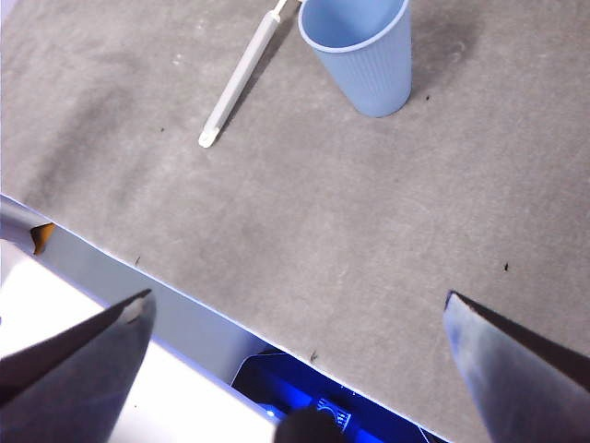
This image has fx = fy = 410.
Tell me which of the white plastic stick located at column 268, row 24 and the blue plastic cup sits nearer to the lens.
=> the blue plastic cup
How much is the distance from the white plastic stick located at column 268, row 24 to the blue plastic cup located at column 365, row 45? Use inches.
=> 8.5 in
